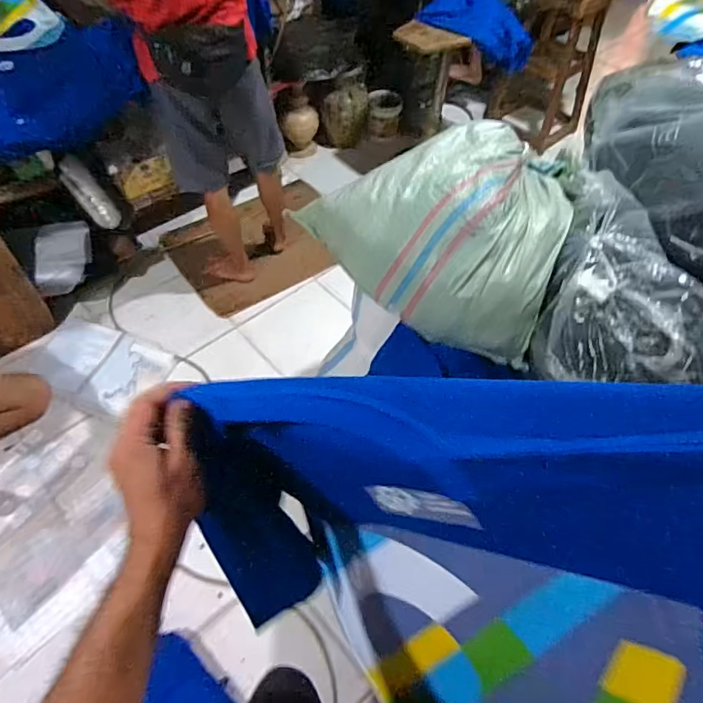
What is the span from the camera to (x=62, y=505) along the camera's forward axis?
1490mm

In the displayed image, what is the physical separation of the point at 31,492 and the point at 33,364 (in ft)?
1.498

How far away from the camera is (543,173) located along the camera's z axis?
1212 millimetres

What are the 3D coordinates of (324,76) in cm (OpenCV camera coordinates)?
(-13.2, -134.4, 238.0)

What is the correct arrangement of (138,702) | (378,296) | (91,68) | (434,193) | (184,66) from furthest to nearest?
(91,68) > (184,66) > (378,296) > (434,193) > (138,702)

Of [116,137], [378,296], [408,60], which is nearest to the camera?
[378,296]

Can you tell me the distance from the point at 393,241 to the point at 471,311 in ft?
0.780

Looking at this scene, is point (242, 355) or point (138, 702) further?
point (242, 355)

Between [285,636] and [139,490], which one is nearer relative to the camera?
[139,490]

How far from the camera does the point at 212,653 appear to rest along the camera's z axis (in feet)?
4.124

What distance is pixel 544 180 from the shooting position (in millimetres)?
1154

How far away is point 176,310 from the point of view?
6.464ft

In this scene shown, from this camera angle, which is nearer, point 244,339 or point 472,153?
point 472,153

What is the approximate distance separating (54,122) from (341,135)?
1.421m

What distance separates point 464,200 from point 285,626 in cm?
114.6

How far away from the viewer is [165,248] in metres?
2.121

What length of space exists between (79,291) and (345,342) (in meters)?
1.080

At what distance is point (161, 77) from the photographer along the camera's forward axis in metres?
1.350

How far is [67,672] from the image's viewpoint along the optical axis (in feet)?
1.089

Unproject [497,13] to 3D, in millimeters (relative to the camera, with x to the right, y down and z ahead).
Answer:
(609, -1407, 2025)

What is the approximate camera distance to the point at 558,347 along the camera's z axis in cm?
93.8

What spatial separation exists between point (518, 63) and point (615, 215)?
1.520 m

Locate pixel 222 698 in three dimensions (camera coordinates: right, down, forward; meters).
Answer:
(-0.320, 0.859, 1.203)
